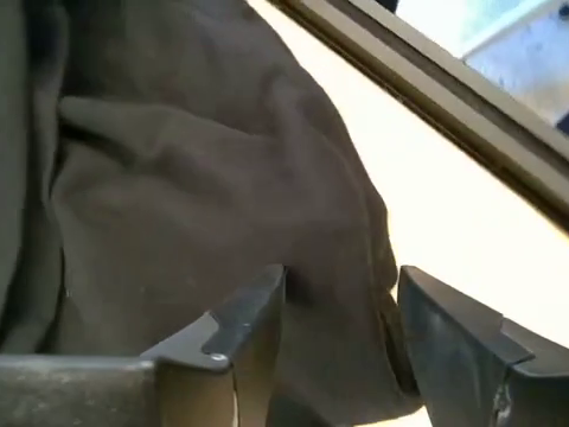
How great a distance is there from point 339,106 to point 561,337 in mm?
114

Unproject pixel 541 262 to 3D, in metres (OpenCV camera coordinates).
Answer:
(0.088, 0.017, 0.128)

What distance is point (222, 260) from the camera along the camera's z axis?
0.131 m

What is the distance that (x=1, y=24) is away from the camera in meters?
0.157

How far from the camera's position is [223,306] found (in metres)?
0.077

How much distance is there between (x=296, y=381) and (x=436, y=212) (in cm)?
7.6

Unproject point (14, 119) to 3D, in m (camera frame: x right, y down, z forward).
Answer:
(-0.107, -0.037, 0.154)

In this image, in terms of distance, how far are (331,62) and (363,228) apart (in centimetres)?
7.9

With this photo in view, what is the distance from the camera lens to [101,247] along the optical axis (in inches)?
5.60

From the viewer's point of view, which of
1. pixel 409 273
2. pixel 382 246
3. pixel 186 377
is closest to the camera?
pixel 186 377

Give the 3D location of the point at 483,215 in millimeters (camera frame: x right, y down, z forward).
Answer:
(71, 1, 135)

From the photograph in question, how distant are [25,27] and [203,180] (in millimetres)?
102

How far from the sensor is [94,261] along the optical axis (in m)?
0.141

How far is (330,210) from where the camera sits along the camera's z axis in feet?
0.406

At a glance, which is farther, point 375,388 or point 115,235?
point 115,235

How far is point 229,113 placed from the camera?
0.489 feet

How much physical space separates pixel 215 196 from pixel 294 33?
8.3 cm

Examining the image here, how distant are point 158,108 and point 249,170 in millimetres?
46

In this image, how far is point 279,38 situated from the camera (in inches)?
6.16

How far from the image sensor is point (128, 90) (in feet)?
0.525

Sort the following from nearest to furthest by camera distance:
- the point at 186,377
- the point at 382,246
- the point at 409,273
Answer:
the point at 186,377 → the point at 409,273 → the point at 382,246

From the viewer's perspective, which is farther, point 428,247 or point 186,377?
point 428,247
